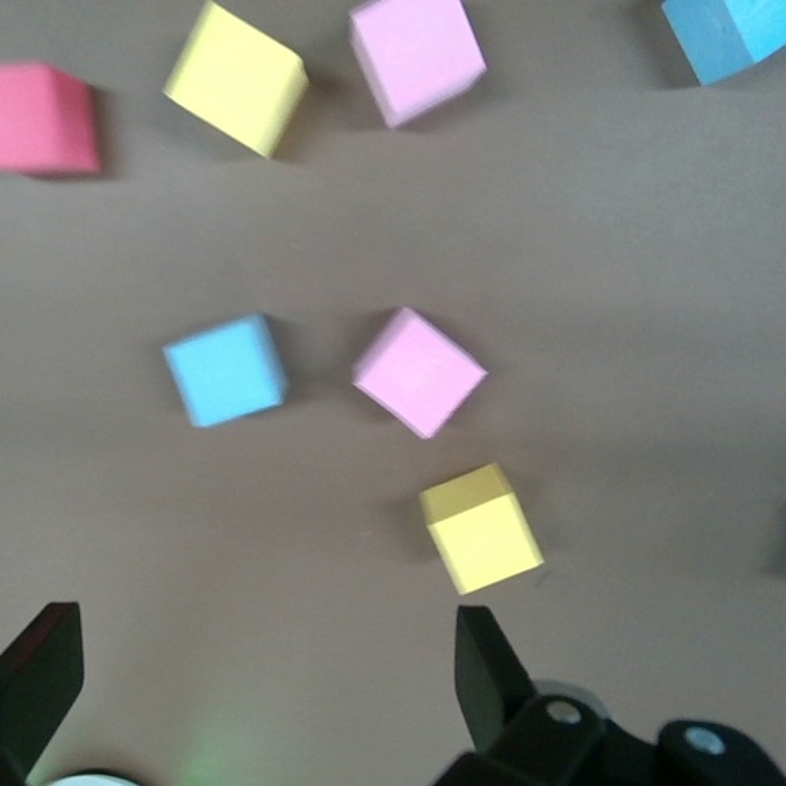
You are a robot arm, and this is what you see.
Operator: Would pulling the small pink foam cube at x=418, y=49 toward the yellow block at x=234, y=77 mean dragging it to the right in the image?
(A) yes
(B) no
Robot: (B) no
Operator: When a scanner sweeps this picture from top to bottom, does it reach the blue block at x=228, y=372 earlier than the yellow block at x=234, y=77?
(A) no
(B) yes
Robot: (A) no
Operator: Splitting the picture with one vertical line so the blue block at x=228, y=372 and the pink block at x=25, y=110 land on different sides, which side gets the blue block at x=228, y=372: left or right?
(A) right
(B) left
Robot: (A) right
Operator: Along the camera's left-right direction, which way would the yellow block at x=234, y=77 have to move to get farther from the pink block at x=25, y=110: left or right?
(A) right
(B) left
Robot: (A) right
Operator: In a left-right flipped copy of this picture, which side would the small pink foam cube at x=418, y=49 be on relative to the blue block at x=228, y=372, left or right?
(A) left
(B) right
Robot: (A) left
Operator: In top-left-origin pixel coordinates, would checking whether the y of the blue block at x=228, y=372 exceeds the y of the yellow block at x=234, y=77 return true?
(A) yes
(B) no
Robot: (A) yes
